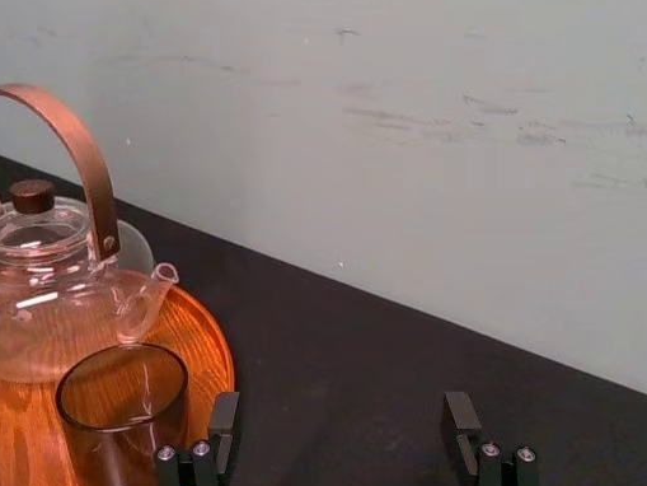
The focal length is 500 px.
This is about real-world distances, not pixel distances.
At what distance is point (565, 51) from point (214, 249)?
14.38 inches

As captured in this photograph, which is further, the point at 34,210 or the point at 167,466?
the point at 34,210

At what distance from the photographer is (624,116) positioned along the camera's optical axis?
318 millimetres

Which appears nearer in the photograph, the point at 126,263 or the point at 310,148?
the point at 126,263

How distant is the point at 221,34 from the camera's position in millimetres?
453

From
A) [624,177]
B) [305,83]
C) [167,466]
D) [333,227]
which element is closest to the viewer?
[167,466]

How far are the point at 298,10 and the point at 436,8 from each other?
0.115m

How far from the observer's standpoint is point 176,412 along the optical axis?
244mm

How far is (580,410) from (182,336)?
0.298m

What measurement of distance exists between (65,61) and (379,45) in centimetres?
40.0

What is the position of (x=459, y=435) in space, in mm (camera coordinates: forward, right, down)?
(160, 44, 62)

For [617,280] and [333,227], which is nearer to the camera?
[617,280]

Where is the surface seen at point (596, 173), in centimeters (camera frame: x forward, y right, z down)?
(33.9, 18.5, -4.7)

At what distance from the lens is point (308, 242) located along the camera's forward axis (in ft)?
1.613

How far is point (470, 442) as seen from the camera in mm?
158

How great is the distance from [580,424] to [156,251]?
1.354 ft

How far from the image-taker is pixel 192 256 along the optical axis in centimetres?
51.6

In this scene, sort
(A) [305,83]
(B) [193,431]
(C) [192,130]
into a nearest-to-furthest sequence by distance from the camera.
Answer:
1. (B) [193,431]
2. (A) [305,83]
3. (C) [192,130]

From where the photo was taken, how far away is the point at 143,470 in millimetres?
244

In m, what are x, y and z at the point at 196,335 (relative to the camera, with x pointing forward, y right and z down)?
(0.390, -0.099, 0.072)

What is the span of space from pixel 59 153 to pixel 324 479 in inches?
22.95

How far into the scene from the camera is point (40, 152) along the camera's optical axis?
694 mm

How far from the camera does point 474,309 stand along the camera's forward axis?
1.394ft
